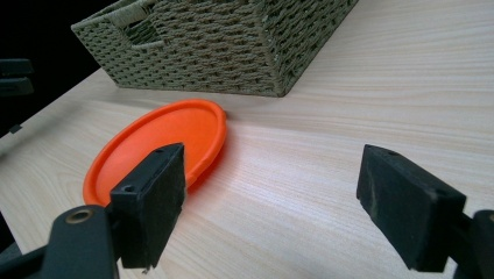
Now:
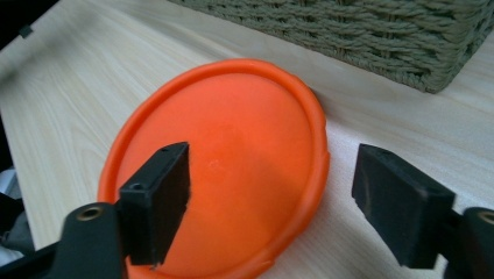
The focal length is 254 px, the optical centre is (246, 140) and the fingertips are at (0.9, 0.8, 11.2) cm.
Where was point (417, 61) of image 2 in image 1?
[266, 80]
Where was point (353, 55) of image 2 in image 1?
[242, 88]
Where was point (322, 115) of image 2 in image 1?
[224, 117]
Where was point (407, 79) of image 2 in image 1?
[268, 93]
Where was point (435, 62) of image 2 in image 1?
[271, 78]
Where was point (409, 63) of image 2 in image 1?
[264, 83]
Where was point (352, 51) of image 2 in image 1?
[241, 86]
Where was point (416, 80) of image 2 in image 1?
[271, 92]
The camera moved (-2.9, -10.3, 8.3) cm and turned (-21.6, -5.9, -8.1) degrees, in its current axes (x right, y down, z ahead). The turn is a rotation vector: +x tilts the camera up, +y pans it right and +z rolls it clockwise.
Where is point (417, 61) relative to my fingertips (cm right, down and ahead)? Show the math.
Match in image 1: (266, 80)
Lens distortion: small
Corrected for the turn = (266, 80) rotated by (21.6, 5.9, 8.1) degrees = (317, -32)
Disparity in x = 317 − 417 = -100 px
Pixels from centre = 317 − 246 = 71 px
Depth = (focal length × move right − pixels from centre × move ahead) / disparity = (254 × (-2.9) − 71 × 8.3) / (-100) = (-736.6 − 589.3) / (-100) = -1325.9 / (-100) = 13.3 cm
Right of the camera ≈ 9.1 cm
Down from the camera ≈ -4.2 cm
Offset = (right, down, depth) − fingertips = (9.1, -4.2, 13.3) − (0.9, 0.8, 11.2) = (8.2, -5.0, 2.1) cm
Would the fingertips close on that exact spot? no
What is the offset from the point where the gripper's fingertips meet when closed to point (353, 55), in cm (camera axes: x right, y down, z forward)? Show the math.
Match in image 1: (242, 88)
Lens distortion: small
Corrected for the turn = (242, 88) rotated by (21.6, 5.9, 8.1) degrees = (286, -24)
Disparity in y = -24 − 55 = -79 px
Pixels from centre = -24 − 140 = -164 px
Depth = (focal length × move down − pixels from centre × move ahead) / disparity = (254 × (-10.3) − (-164) × 8.3) / (-79) = (-2616.2 − (-1361.2)) / (-79) = -1255 / (-79) = 15.9 cm
Right of the camera = (x − centre x) × depth / focal length = (353 − 246) × 15.9 / 254 = 6.7 cm
Down from the camera = (y − centre y) × depth / focal length = (55 − 140) × 15.9 / 254 = -5.3 cm
Offset = (right, down, depth) − fingertips = (6.7, -5.3, 15.9) − (0.9, 0.8, 11.2) = (5.8, -6.1, 4.7) cm
Would the fingertips close on that exact spot? no
